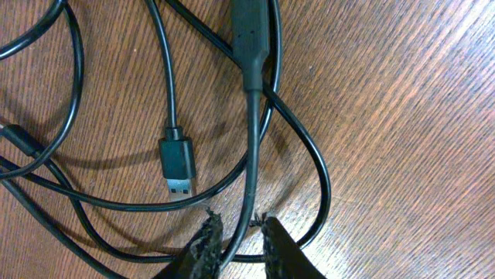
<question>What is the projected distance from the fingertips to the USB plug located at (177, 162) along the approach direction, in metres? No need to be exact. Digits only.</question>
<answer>0.02</answer>
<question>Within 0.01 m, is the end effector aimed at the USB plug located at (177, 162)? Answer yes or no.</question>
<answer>No</answer>
